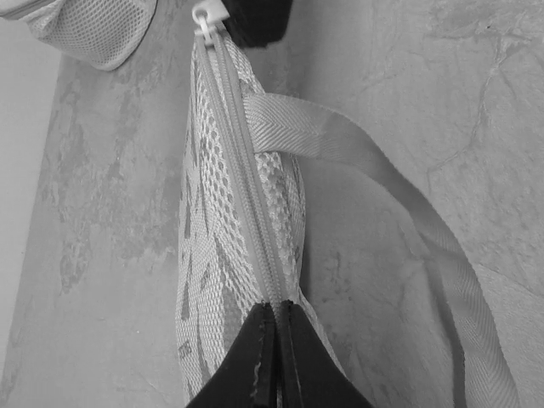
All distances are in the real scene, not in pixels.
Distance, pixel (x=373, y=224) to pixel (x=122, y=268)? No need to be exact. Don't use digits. two hundred seventy millimetres
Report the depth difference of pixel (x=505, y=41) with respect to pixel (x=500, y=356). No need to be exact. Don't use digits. twenty-four millimetres
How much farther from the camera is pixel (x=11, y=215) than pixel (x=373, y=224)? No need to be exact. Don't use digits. three hundred thirty-five millimetres
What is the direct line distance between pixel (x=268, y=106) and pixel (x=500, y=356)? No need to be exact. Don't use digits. one hundred forty-five millimetres
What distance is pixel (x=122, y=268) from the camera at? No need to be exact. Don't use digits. three hundred forty-four millimetres
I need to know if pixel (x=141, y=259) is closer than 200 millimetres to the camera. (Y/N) N
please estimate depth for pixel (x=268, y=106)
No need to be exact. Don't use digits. one hundred nineteen millimetres
